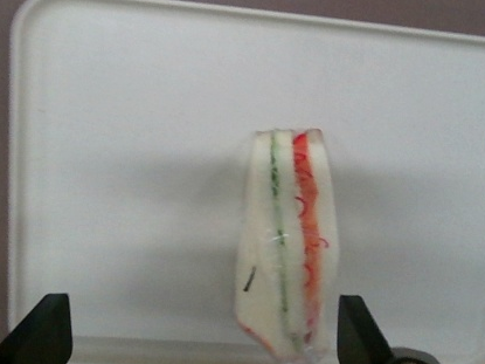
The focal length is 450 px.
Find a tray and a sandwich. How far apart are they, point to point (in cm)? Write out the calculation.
Tray: at (120, 162), depth ≈ 31.8 cm
Sandwich: at (288, 240), depth ≈ 28.6 cm
Offset across the image ≈ 12.4 cm
Depth offset = 31.8 - 28.6 = 3.2 cm
Distance = sqrt(offset across the image^2 + depth offset^2) = sqrt(12.4^2 + 3.2^2) = 12.8 cm
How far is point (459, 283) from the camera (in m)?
0.352
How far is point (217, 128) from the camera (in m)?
0.319
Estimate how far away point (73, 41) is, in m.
0.300
